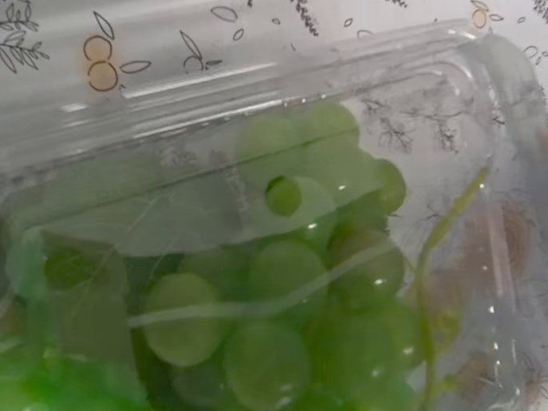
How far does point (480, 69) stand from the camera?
9.67 inches

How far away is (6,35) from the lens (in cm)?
15.5

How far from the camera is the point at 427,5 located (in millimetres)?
230

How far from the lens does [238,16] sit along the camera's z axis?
191mm

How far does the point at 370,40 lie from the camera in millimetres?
218

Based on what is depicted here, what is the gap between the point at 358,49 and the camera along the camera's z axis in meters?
0.215

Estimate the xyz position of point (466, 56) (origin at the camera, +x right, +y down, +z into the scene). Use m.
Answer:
(0.079, -0.058, 0.241)

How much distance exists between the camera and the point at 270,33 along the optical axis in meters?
0.197

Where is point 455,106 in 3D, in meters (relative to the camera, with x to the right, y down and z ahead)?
(0.074, -0.039, 0.240)

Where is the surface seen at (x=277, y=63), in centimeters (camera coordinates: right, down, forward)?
(0.0, -4.8, 19.9)

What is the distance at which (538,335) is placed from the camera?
10.75 inches

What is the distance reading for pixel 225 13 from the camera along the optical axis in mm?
189
